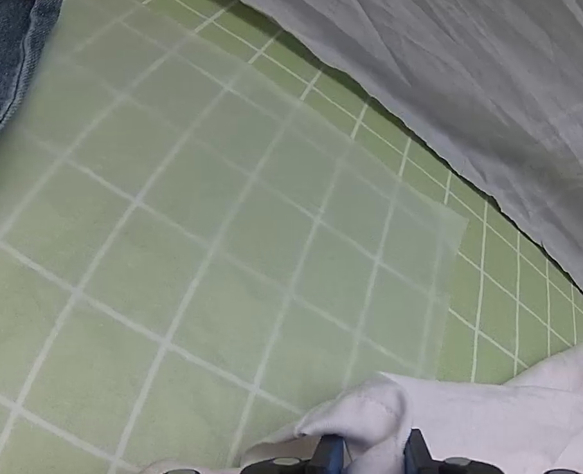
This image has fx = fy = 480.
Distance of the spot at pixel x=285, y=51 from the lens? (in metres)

0.298 metres

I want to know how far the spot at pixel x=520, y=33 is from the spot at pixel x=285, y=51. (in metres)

0.156 metres

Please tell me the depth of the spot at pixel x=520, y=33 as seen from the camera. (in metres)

0.278 metres

